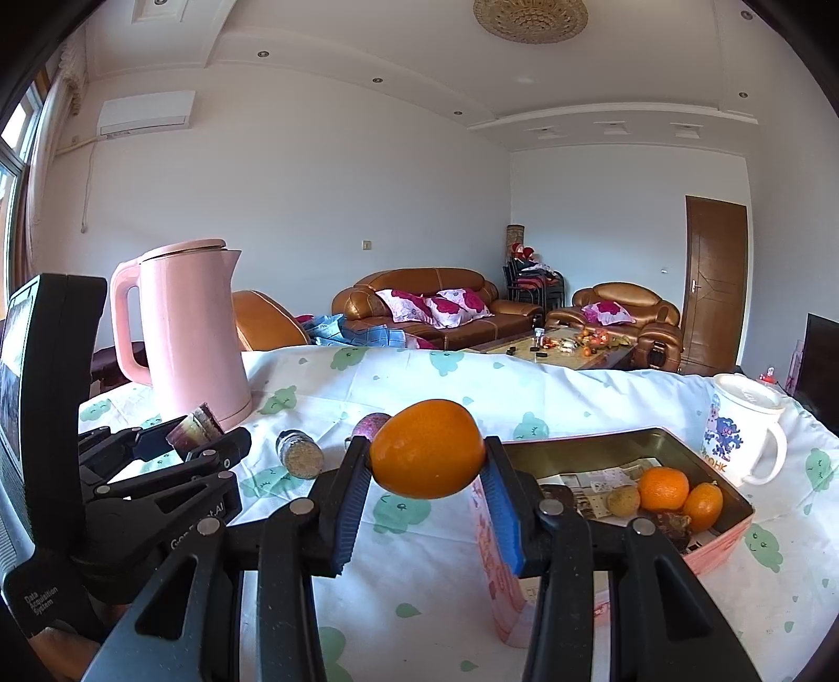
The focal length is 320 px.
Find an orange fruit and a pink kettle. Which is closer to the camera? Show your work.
Orange fruit: pixel (426, 453), depth ≈ 9.8 cm
Pink kettle: pixel (182, 280), depth ≈ 27.8 cm
Compare the depths: 9.8 < 27.8
Closer to the camera: orange fruit
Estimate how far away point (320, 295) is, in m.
2.688
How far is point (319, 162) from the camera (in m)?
2.352
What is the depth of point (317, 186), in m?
2.413
